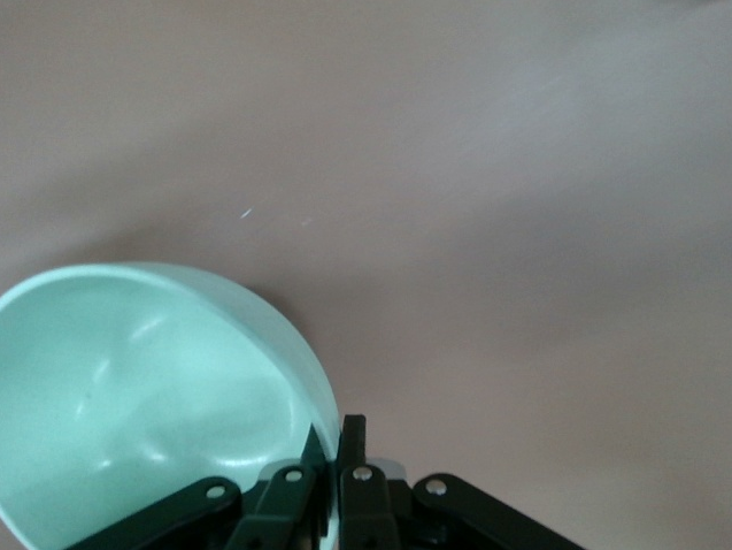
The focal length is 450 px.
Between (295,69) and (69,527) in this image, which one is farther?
(295,69)

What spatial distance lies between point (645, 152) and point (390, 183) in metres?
0.22

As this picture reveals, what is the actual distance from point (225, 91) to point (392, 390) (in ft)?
1.06

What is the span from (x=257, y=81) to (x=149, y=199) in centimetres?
15.4

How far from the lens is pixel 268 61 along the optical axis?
397 millimetres

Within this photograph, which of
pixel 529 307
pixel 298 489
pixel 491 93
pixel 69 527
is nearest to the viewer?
pixel 298 489

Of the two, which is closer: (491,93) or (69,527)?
(69,527)

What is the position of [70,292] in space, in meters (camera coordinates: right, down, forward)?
(-0.098, 0.006, 0.147)

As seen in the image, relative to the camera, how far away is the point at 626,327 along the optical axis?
403 mm

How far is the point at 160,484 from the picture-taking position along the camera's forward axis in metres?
0.18

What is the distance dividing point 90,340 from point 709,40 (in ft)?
1.58

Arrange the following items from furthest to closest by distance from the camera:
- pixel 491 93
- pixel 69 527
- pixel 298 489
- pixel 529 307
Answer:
pixel 529 307 > pixel 491 93 > pixel 69 527 > pixel 298 489

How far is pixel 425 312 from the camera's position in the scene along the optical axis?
42.0 centimetres

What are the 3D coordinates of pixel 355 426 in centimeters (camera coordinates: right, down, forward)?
(-0.3, 5.1, 14.8)

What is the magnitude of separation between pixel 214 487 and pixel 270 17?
0.40 metres

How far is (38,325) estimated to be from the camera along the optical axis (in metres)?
0.15

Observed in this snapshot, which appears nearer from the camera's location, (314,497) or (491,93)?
(314,497)

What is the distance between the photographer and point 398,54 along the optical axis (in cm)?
38.5

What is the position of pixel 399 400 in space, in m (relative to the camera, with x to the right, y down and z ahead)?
(0.033, 0.124, 0.437)

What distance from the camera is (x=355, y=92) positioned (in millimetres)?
394

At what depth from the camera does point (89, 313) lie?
159 millimetres

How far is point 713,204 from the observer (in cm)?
37.9

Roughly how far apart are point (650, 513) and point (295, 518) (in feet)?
1.58
